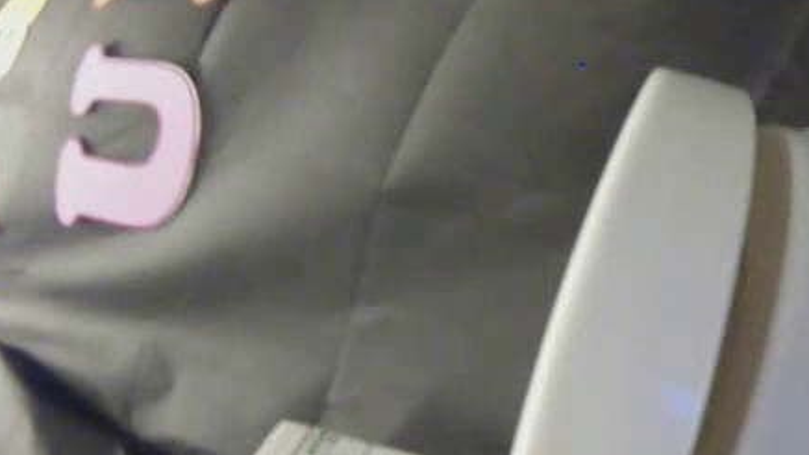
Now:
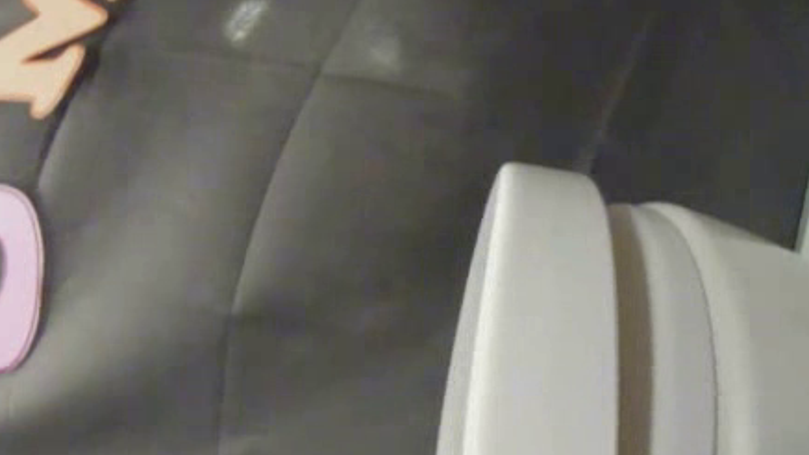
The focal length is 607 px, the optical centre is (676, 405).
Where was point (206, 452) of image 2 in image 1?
[337, 323]
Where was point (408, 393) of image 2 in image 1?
[551, 291]
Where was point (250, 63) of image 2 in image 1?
out of view
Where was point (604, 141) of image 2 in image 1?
[785, 67]
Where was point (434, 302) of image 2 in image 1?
[592, 205]
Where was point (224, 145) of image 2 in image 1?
[391, 33]
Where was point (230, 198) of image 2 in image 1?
[393, 84]
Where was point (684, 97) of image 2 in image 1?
out of view
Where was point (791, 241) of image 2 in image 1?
out of view
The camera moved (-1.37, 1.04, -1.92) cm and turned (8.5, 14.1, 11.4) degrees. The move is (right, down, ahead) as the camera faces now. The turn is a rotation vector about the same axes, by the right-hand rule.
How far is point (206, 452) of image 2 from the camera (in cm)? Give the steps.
Match in image 1: (337, 323)
Lens distortion: too large to triangulate
Depth ≈ 55.6 cm
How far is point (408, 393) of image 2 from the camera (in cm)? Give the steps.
Match in image 1: (551, 291)
Lens distortion: too large to triangulate
Depth ≈ 63.4 cm
